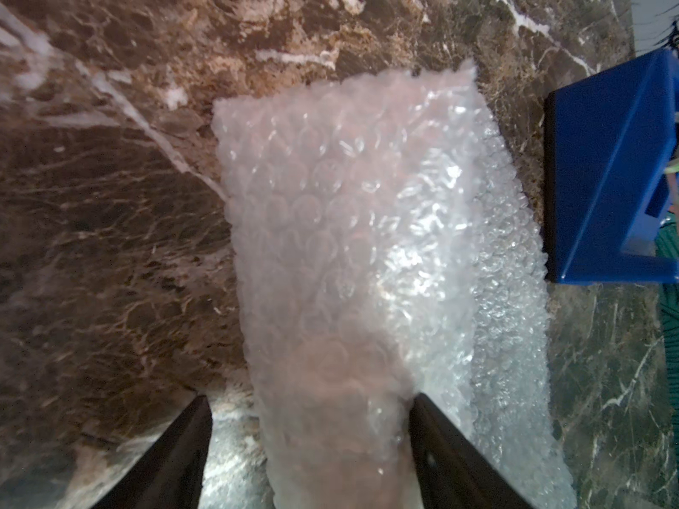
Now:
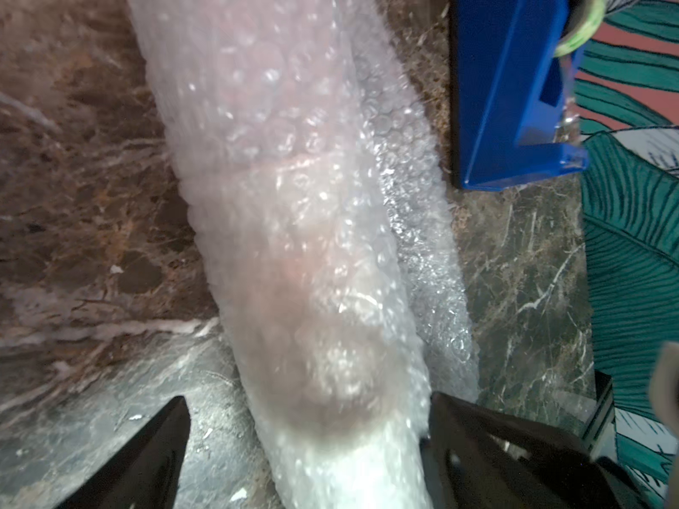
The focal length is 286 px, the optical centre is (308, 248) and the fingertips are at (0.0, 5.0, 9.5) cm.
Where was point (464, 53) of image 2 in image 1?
[562, 160]
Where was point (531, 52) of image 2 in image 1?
[638, 172]
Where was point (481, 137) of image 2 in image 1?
[580, 240]
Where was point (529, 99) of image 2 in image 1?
[636, 213]
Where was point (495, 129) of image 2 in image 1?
[596, 234]
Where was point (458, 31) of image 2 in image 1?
[556, 139]
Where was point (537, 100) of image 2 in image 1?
[643, 213]
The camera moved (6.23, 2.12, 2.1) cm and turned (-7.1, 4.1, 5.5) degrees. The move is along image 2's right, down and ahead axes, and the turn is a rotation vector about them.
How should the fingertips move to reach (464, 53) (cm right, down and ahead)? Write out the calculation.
Same point in image 1: (562, 160)
Lens distortion: small
With the camera's turn undone = (562, 160) rotated by (7.1, -4.1, -5.5) degrees = (528, 103)
Parallax in x = 528 − 464 = 64 px
Pixels from centre = 528 − 308 = 220 px
Depth = (focal length × move right − pixels from centre × move ahead) ÷ parallax = (286 × 6.23 − 220 × 2.1) ÷ 64 = (1781.78 − 462) ÷ 64 = 1319.78 ÷ 64 = 20.6 cm
Right of the camera ≈ 11.3 cm
Down from the camera ≈ -13.2 cm
Offset = (right, down, depth) − fingertips = (11.3, -13.2, 20.6) − (0.0, 5.0, 9.5) = (11.3, -18.2, 11.1) cm
Would closing now pinch that exact spot? no
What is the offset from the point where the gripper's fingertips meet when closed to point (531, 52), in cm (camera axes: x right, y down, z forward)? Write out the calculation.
Same point in image 1: (638, 172)
Lens distortion: small
With the camera's turn undone = (638, 172) rotated by (7.1, -4.1, -5.5) degrees = (598, 110)
Parallax in x = 598 − 531 = 67 px
Pixels from centre = 598 − 308 = 290 px
Depth = (focal length × move right − pixels from centre × move ahead) ÷ parallax = (286 × 6.23 − 290 × 2.1) ÷ 67 = (1781.78 − 609) ÷ 67 = 1172.78 ÷ 67 = 17.5 cm
Right of the camera ≈ 13.7 cm
Down from the camera ≈ -11.2 cm
Offset = (right, down, depth) − fingertips = (13.7, -11.2, 17.5) − (0.0, 5.0, 9.5) = (13.7, -16.2, 8.0) cm
Would closing now pinch that exact spot? no
